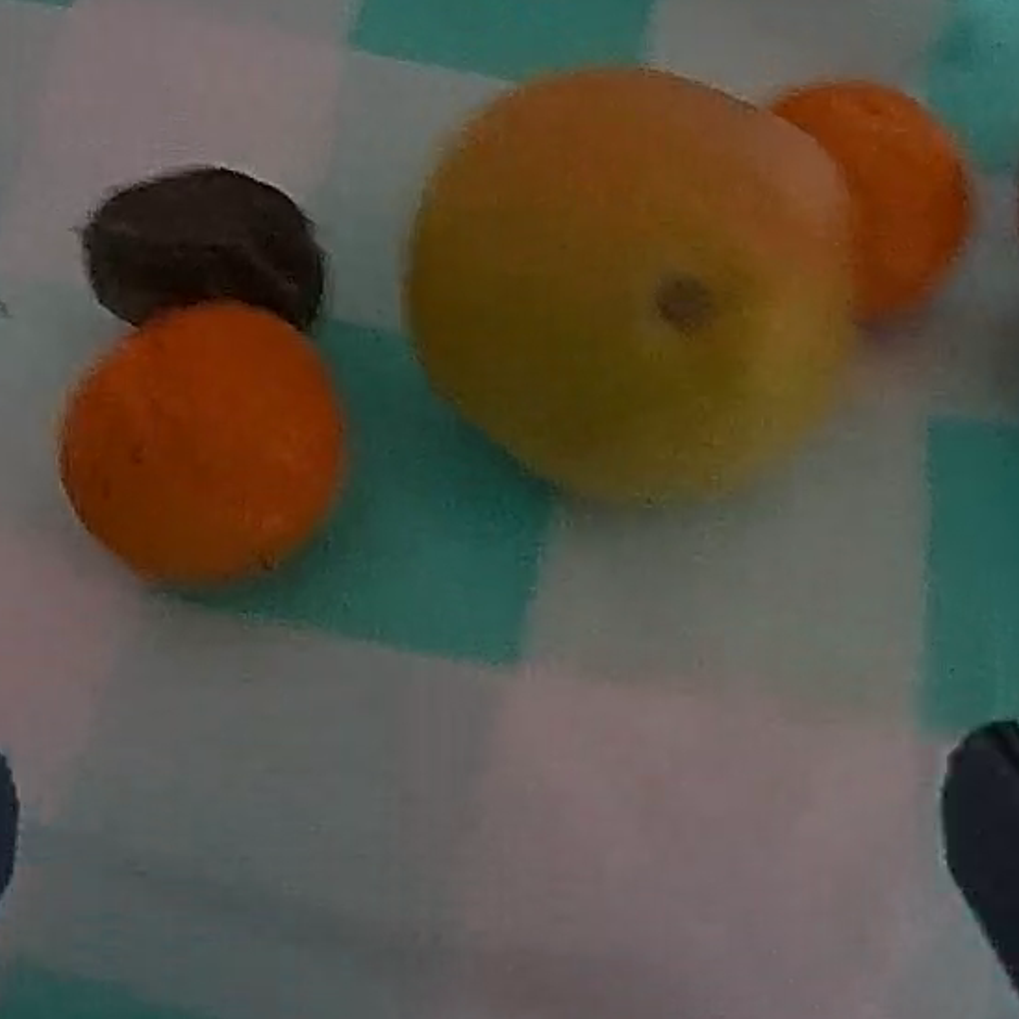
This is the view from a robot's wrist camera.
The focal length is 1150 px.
The big yellow pear vs the orange located at (x=204, y=436): smaller in real life is the orange.
Carrying the big yellow pear to the orange located at (x=204, y=436) means a horizontal move to the left in the frame.
Which way the dark wrinkled fruit located at (x=184, y=236) moves to reach the big yellow pear, left or right in the image: right.
The answer for where the orange located at (x=204, y=436) is vertically in the image relative to the big yellow pear is down.
Vertical direction of the orange located at (x=204, y=436) from the dark wrinkled fruit located at (x=184, y=236) in the frame: down
